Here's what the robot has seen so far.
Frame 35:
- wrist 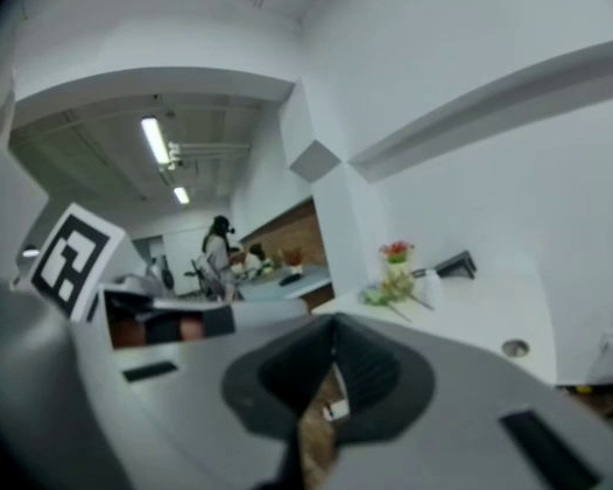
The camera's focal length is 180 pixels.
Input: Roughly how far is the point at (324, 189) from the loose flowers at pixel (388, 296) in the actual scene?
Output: ~2.7 feet
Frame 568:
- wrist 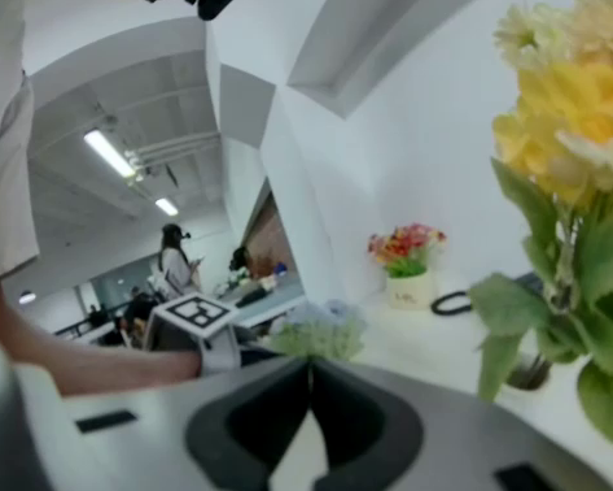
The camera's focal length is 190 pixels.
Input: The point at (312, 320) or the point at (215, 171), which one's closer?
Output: The point at (312, 320) is nearer.
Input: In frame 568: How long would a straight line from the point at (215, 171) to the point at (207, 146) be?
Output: approx 4.3 feet
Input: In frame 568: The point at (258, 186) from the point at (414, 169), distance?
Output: I get 3.9 feet.
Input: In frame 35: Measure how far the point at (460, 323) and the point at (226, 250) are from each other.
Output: I get 6.3 feet.
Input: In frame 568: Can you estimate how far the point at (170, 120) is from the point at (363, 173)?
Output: Just about 10.8 feet.
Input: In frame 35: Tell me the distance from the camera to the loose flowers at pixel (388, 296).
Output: Maybe 2.1 feet.
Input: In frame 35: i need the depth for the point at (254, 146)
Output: Somewhere near 8.9 feet.
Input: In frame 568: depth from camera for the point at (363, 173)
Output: It's 2.0 feet away.
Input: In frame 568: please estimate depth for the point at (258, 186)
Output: Estimated at 4.6 feet.
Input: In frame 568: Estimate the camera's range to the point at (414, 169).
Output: It's 1.4 feet away.
